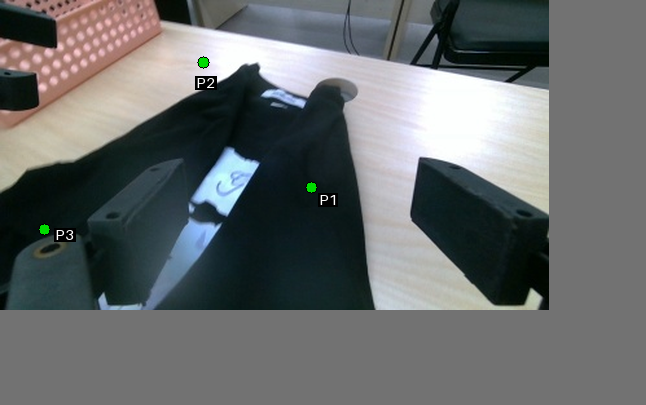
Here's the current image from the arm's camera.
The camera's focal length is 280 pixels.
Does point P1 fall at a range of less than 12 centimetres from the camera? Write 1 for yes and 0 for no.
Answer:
0
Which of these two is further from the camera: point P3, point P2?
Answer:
Point P2.
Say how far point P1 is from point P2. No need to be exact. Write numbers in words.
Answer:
Twenty-six centimetres.
